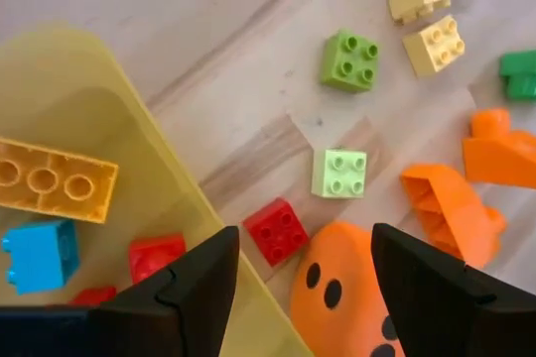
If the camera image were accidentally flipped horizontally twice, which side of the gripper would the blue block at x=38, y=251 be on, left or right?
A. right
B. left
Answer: B
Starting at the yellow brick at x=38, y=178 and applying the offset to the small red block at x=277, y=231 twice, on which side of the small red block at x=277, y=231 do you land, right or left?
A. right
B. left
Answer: A
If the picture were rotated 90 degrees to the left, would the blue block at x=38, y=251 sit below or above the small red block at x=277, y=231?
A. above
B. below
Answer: B
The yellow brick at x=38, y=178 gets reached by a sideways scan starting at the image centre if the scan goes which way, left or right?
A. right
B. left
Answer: B
